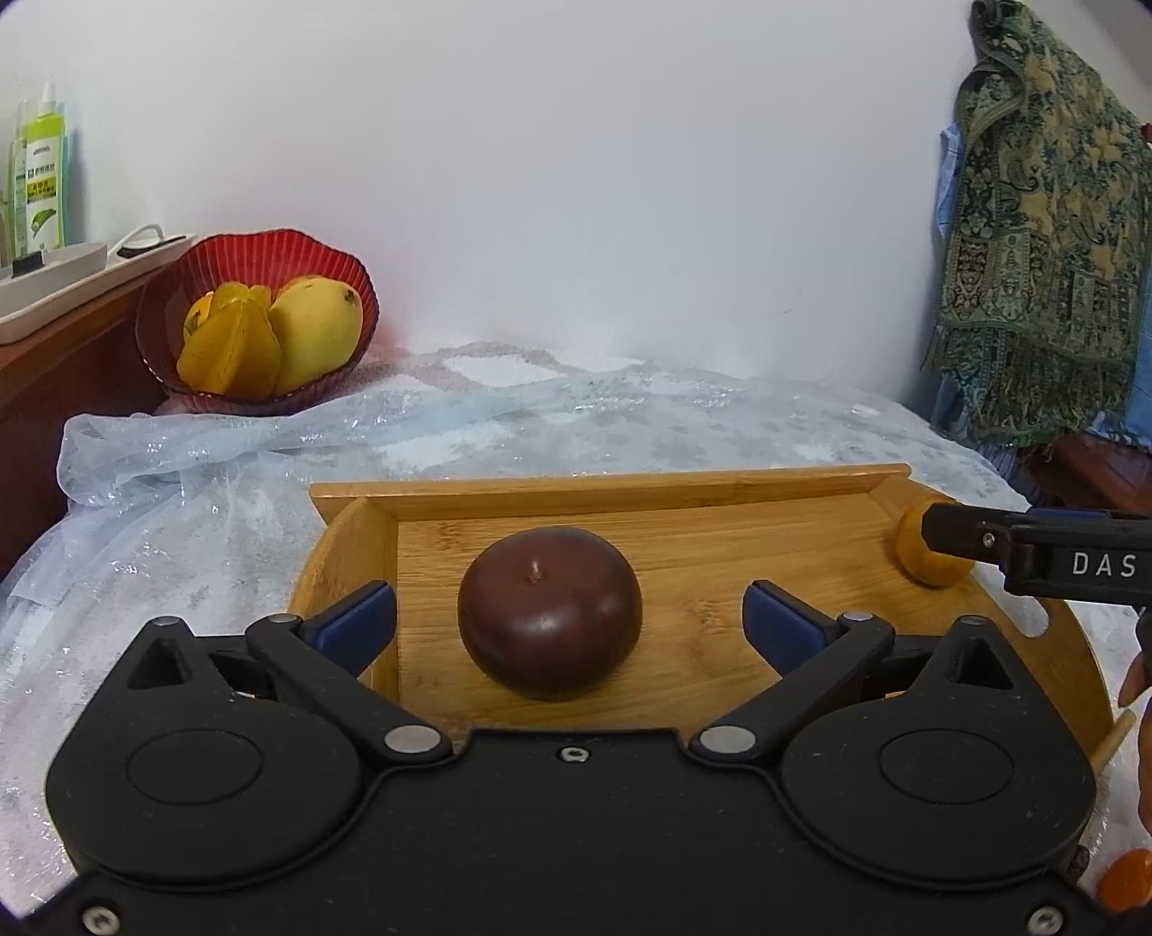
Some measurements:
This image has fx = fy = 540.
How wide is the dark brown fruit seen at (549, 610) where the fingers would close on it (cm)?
My estimate is 6.4 centimetres.
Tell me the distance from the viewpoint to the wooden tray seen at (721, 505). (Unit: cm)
The camera is 29.7 centimetres from the wooden tray seen at (721, 505).
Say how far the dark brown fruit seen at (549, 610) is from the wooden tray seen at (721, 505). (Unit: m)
About 0.162 metres apart.
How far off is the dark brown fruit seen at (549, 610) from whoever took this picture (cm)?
The dark brown fruit seen at (549, 610) sits about 16.6 centimetres away.
